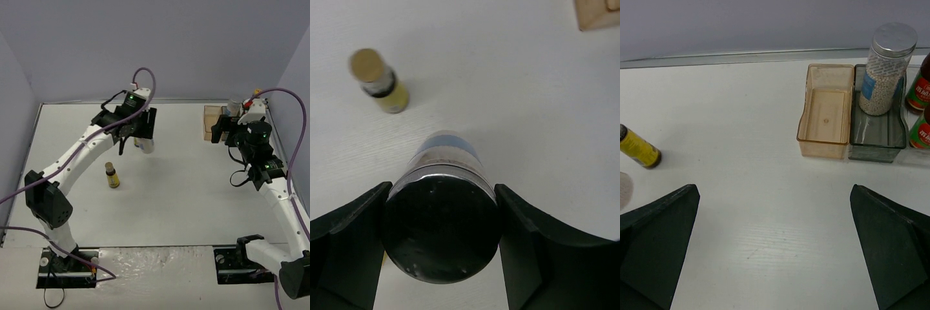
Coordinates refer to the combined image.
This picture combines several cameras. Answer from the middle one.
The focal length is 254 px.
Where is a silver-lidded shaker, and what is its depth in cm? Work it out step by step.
Pixel: (441, 223)
Edges: (397, 181), (497, 248)
Size in the image = √((497 - 397)² + (248 - 181)²) = 120 px
Actual size ≈ 5.4 cm
Depth = focal length × actual size / size in the image = 254 × 5.4 / 120 = 11.4 cm
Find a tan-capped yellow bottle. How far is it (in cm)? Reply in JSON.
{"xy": [381, 87], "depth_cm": 23.0}
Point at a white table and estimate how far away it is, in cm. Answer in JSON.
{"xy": [539, 116], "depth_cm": 37.4}
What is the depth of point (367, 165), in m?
0.354
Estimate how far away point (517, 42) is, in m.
0.364
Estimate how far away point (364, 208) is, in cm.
10.2
